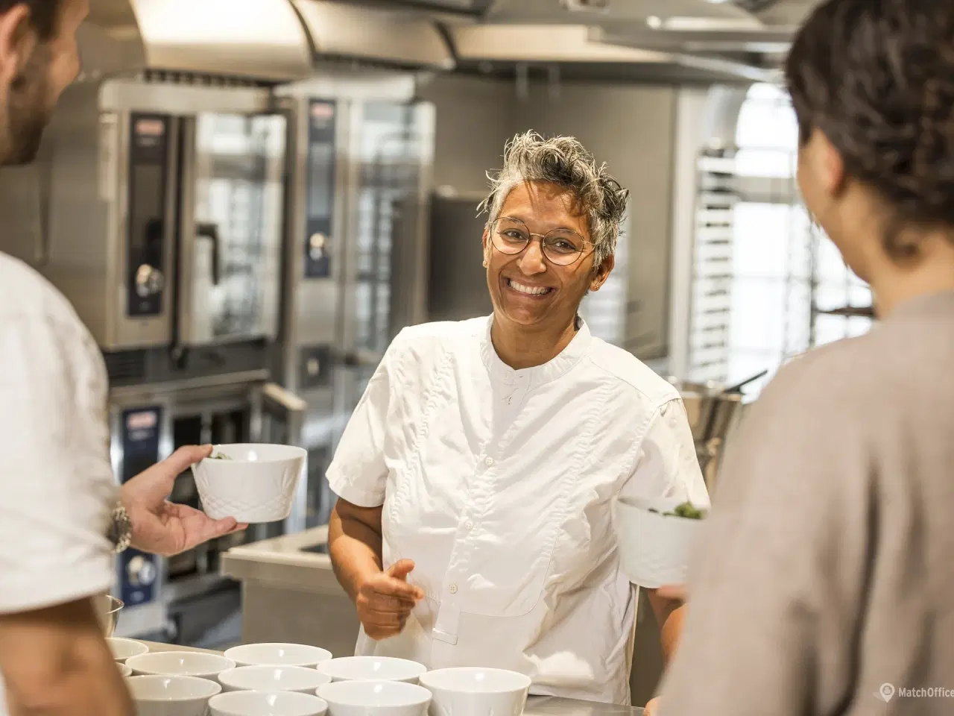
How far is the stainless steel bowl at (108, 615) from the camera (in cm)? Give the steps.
Opposite edges: (98, 596), (111, 636)
Actual size ≈ 4.9 cm
Size in the image = √((111 − 98)² + (636 − 596)²) = 42 px
Focal length ≈ 2040 px
Depth = focal length × actual size / size in the image = 2040 × 4.9 / 42 = 238.0 cm
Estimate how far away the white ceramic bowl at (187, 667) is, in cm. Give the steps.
Opposite edges: (127, 660), (234, 667)
Actual size ≈ 12.2 cm
Size in the image = √((234 − 127)² + (667 − 660)²) = 107 px
Depth = focal length × actual size / size in the image = 2040 × 12.2 / 107 = 232.6 cm
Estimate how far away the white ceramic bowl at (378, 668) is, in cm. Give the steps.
Opposite edges: (316, 667), (426, 671)
Actual size ≈ 12.5 cm
Size in the image = √((426 − 316)² + (671 − 667)²) = 110 px
Depth = focal length × actual size / size in the image = 2040 × 12.5 / 110 = 231.8 cm
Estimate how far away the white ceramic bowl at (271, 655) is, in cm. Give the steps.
Opposite edges: (223, 653), (332, 655)
Actual size ≈ 12.7 cm
Size in the image = √((332 − 223)² + (655 − 653)²) = 109 px
Depth = focal length × actual size / size in the image = 2040 × 12.7 / 109 = 237.7 cm
